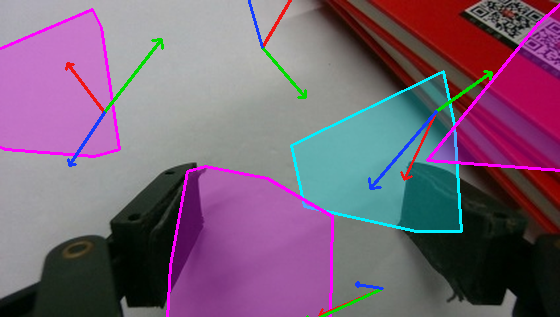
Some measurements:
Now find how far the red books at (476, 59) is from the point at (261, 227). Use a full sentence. The distance of the point at (261, 227) from the red books at (476, 59) is about 9.4 centimeters.
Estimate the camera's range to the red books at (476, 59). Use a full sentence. The scene depth at the red books at (476, 59) is 9.5 centimeters.
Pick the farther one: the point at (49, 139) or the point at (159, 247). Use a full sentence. Checking the point at (49, 139) against the point at (159, 247), the farther from the camera turns out to be the point at (49, 139).
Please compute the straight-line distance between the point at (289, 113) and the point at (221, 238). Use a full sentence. The vector from the point at (289, 113) to the point at (221, 238) has a length of 6.2 centimeters.
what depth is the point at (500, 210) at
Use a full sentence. The point at (500, 210) is at a depth of 6.1 centimeters.
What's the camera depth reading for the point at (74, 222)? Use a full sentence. The point at (74, 222) lies at roughly 10.6 centimeters from the camera.
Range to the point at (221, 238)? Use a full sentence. The point at (221, 238) has a depth from the camera of 10.5 centimeters.
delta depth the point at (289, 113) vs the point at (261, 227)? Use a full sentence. Along the optical axis, the point at (289, 113) lies beyond the point at (261, 227) by 2.3 centimeters.
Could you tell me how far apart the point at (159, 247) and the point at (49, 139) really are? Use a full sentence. Taking depth into account, the point at (159, 247) and the point at (49, 139) are 9.5 centimeters apart.
